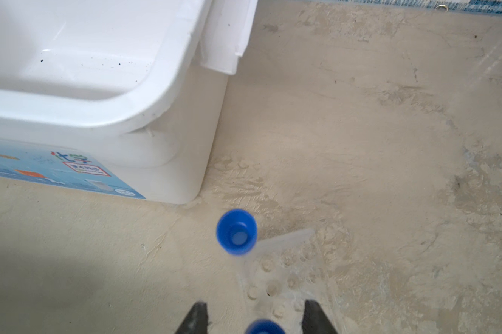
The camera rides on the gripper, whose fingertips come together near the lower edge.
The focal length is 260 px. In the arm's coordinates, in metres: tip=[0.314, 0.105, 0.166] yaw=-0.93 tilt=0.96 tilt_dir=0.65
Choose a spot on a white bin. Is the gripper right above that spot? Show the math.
White bin: at (67, 57)
Where the gripper would land: (252, 319)
Gap right in the picture ≈ -0.259 m
Gap up in the picture ≈ 0.303 m
Picture right, in the arm's axes = (cos(yaw), sin(yaw)) = (cos(-0.93), sin(-0.93)) = (0.598, -0.802)
Picture up, in the arm's axes = (-sin(yaw), cos(yaw)) = (0.802, 0.598)
Move = gap right × picture right + gap up × picture up = -0.259 × (0.598, -0.802) + 0.303 × (0.802, 0.598) = (0.088, 0.389) m
Target = tip + move = (0.314, 0.105) + (0.088, 0.389) = (0.402, 0.494) m
Length of the move = √(0.088² + 0.389²) = 0.399 m
Lined up (within 0.02 m)? 0.399 ≥ 0.02, so no
